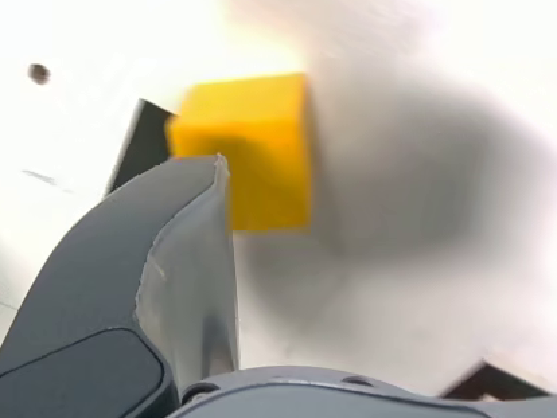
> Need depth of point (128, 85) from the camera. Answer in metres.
0.195
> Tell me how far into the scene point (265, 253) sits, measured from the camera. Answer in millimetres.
234
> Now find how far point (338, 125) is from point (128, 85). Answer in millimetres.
80
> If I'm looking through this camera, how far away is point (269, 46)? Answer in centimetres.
18.3
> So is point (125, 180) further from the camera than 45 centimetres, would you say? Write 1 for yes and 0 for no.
0
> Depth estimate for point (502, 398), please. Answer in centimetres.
27.1
